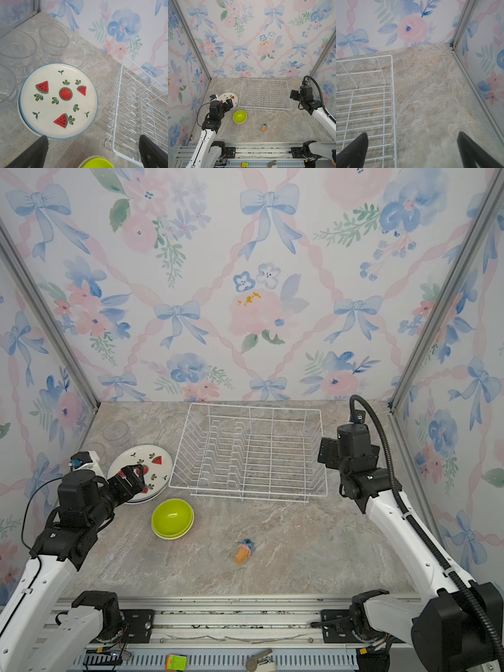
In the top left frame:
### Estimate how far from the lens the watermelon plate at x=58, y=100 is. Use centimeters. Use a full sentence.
From the viewpoint of this photo, the watermelon plate at x=58, y=100 is 26.9 cm away.

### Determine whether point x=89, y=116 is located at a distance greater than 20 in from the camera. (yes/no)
no

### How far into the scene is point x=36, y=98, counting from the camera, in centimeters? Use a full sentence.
The camera is separated from point x=36, y=98 by 25.0 cm.

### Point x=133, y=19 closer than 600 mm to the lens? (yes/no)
yes

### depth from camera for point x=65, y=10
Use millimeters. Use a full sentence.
From where the picture was taken, point x=65, y=10 is about 465 mm away.

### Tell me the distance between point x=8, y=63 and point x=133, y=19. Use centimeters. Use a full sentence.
Point x=8, y=63 and point x=133, y=19 sit about 48.1 cm from each other.

